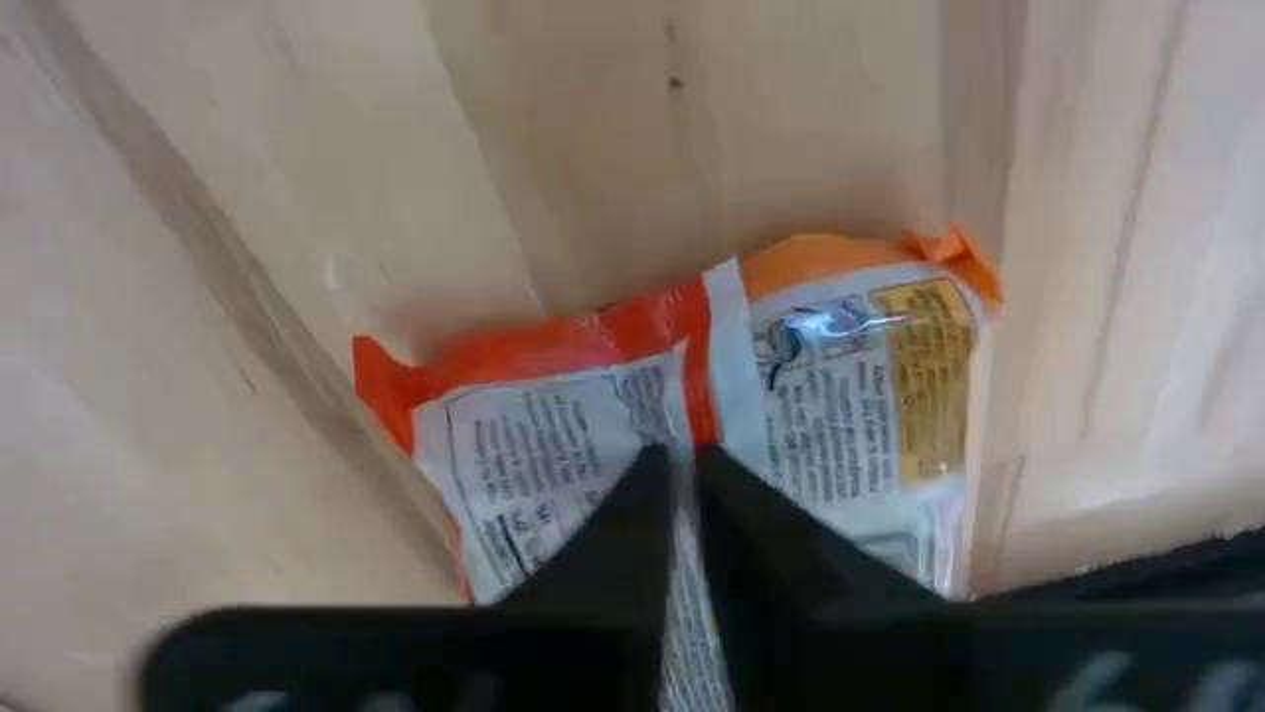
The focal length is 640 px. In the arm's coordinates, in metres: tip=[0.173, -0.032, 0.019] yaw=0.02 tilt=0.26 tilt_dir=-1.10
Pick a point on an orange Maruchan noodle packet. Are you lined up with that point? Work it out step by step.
Orange Maruchan noodle packet: pixel (793, 396)
Spot straight below the gripper: (658, 362)
Gap right in the picture ≈ 0.018 m
Gap up in the picture ≈ 0.011 m, after correcting for the viewing angle (in raw pixels, the point is below the landing spot)
Picture right, in the arm's axes = (cos(yaw), sin(yaw)) = (cos(0.02), sin(0.02)) = (1.000, 0.020)
Picture up, in the arm's axes = (-sin(yaw), cos(yaw)) = (-0.020, 1.000)
Move = gap right × picture right + gap up × picture up = 0.018 × (1.000, 0.020) + 0.011 × (-0.020, 1.000) = (0.018, 0.011) m
Goal = tip + move = (0.173, -0.032) + (0.018, 0.011) = (0.191, -0.021) m
Length of the move = √(0.018² + 0.011²) = 0.021 m
Lined up (within 0.02 m)? 0.021 ≥ 0.02, so no
